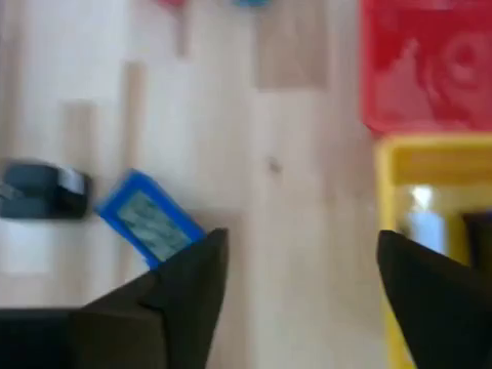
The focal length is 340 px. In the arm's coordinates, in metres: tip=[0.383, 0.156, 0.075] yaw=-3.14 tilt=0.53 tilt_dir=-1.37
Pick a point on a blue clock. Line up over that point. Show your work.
Blue clock: pixel (139, 210)
Spot straight below the gripper: (309, 242)
Error right in the picture ≈ -0.098 m
Error up in the picture ≈ 0.017 m
Picture right, in the arm's axes = (cos(yaw), sin(yaw)) = (cos(-3.14), sin(-3.14)) = (-1.000, -0.002)
Picture up, in the arm's axes = (-sin(yaw), cos(yaw)) = (0.002, -1.000)
Move = error right × picture right + error up × picture up = -0.098 × (-1.000, -0.002) + 0.017 × (0.002, -1.000) = (0.098, -0.017) m
New position = tip + move = (0.383, 0.156) + (0.098, -0.017) = (0.481, 0.139) m
Distance to move = √(0.098² + (-0.017)²) = 0.099 m
Lined up before moving (within 0.02 m)? 0.099 ≥ 0.02, so no
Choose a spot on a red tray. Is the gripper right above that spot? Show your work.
Red tray: pixel (481, 65)
Spot straight below the gripper: (309, 242)
Error right in the picture ≈ 0.102 m
Error up in the picture ≈ 0.103 m
Picture right, in the arm's axes = (cos(yaw), sin(yaw)) = (cos(-3.14), sin(-3.14)) = (-1.000, -0.002)
Picture up, in the arm's axes = (-sin(yaw), cos(yaw)) = (0.002, -1.000)
Move = error right × picture right + error up × picture up = 0.102 × (-1.000, -0.002) + 0.103 × (0.002, -1.000) = (-0.102, -0.103) m
New position = tip + move = (0.383, 0.156) + (-0.102, -0.103) = (0.281, 0.053) m
Distance to move = √((-0.102)² + (-0.103)²) = 0.145 m
Lined up (within 0.02 m)? 0.145 ≥ 0.02, so no
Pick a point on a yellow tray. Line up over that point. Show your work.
Yellow tray: pixel (481, 172)
Spot straight below the gripper: (309, 242)
Error right in the picture ≈ 0.089 m
Error up in the picture ≈ 0.036 m
Picture right, in the arm's axes = (cos(yaw), sin(yaw)) = (cos(-3.14), sin(-3.14)) = (-1.000, -0.002)
Picture up, in the arm's axes = (-sin(yaw), cos(yaw)) = (0.002, -1.000)
Move = error right × picture right + error up × picture up = 0.089 × (-1.000, -0.002) + 0.036 × (0.002, -1.000) = (-0.089, -0.036) m
New position = tip + move = (0.383, 0.156) + (-0.089, -0.036) = (0.294, 0.120) m
Distance to move = √((-0.089)² + (-0.036)²) = 0.096 m
Lined up before moving (within 0.02 m)? 0.096 ≥ 0.02, so no
